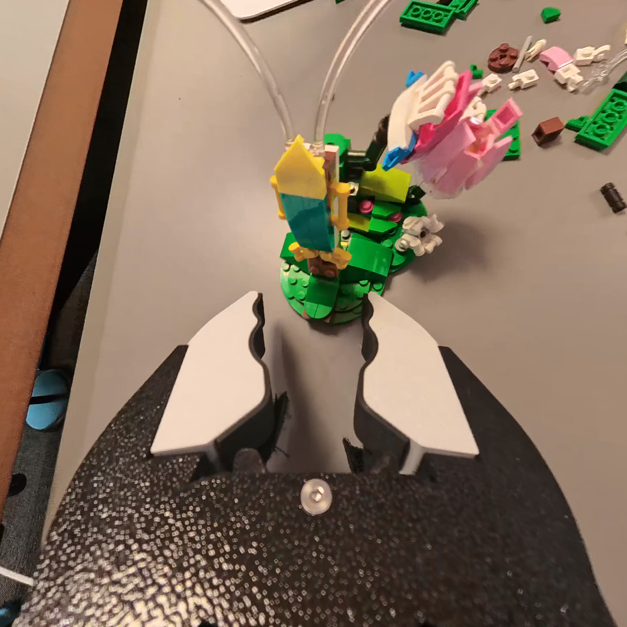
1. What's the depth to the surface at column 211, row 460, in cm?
about 6.3 cm
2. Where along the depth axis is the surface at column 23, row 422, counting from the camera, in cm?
about 15.7 cm
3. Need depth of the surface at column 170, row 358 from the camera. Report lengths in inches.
about 3.4 in
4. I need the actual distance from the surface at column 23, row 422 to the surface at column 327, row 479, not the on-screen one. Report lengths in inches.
about 8.2 in
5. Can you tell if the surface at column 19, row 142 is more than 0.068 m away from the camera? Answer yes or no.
yes
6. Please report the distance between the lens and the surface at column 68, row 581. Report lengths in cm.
about 4.2 cm
